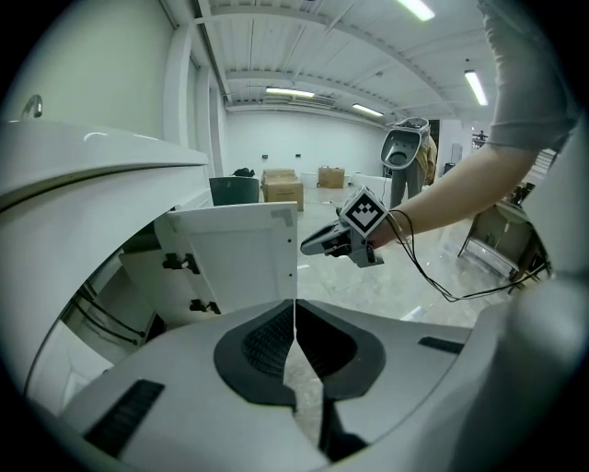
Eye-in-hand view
The distance between the lens and point column 238, row 111 is 3.13m.
Measured from the camera, point column 291, row 143 sits behind point column 392, row 312 by 3.49m.
When point column 307, row 192 and point column 314, row 157 are compared by distance to the camera, the closer is point column 307, row 192.
The range from the camera to point column 278, row 117 is 3.67m.
From the look of it, point column 410, row 311 is 0.65m from the camera.
